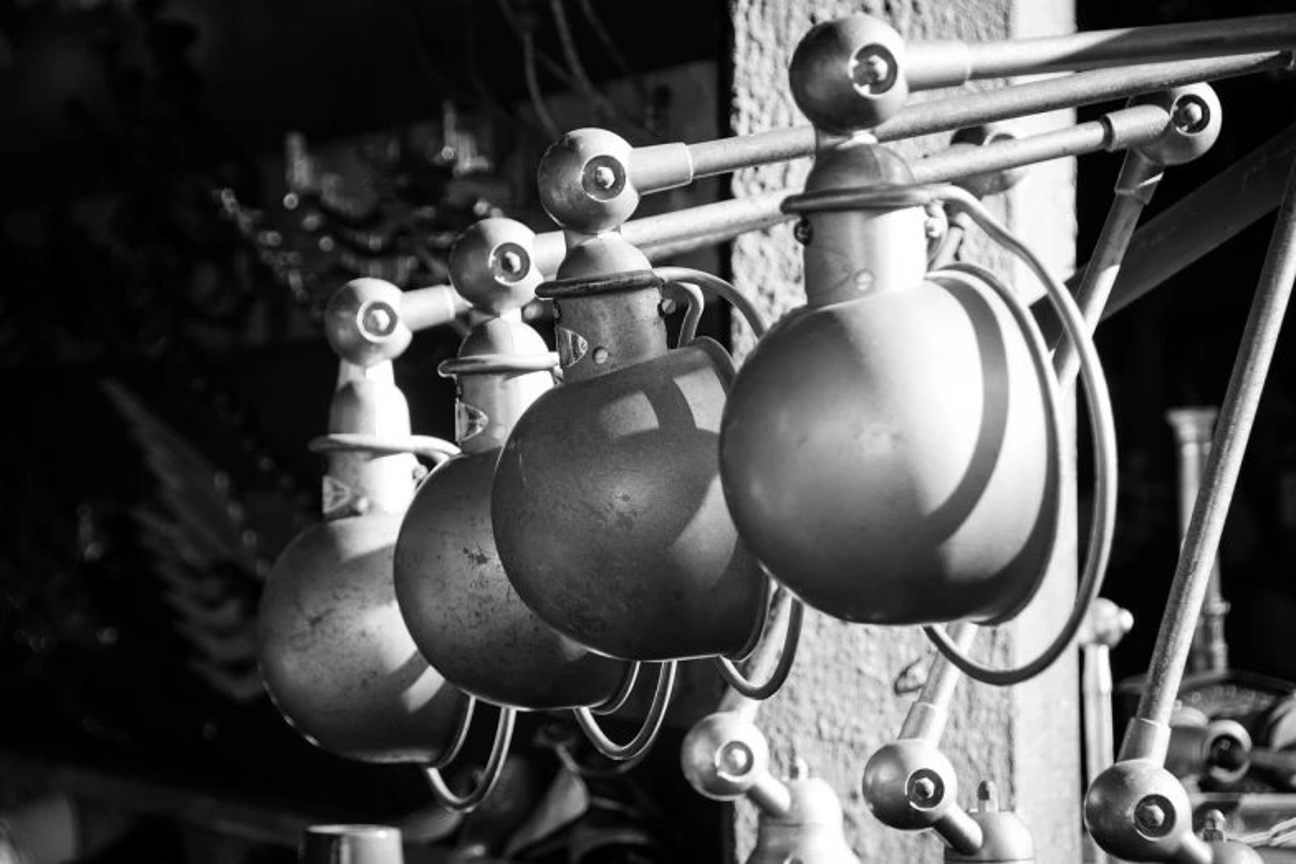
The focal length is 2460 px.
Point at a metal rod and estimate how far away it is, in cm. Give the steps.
Pixel: (982, 108)
Opposite edges: (694, 163), (1290, 58)
Size in pixels = √((1290 − 694)² + (163 − 58)²) = 605 px
True size ≈ 30.0 cm
Depth = focal length × true size / size in pixels = 2460 × 30.0 / 605 = 122.0 cm
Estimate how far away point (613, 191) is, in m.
1.155
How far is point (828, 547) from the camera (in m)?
0.990
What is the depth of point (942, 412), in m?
0.982
